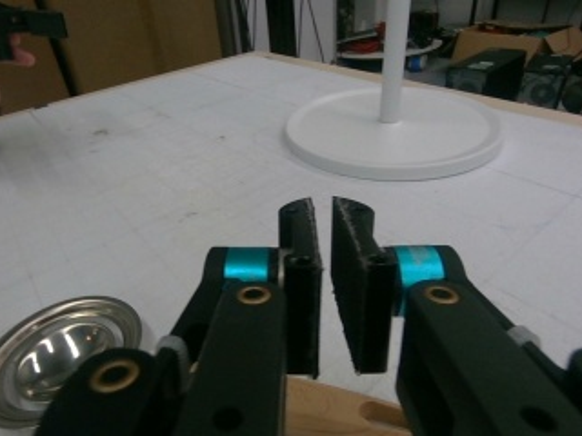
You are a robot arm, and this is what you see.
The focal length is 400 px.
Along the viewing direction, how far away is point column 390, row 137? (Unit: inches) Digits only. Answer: 14.2
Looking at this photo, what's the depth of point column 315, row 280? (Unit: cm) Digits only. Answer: 7.2
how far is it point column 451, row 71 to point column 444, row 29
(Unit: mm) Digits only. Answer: 1815
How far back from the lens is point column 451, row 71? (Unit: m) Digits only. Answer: 1.619
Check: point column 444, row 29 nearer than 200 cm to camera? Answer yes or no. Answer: no
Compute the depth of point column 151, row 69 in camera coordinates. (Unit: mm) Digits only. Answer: 1873
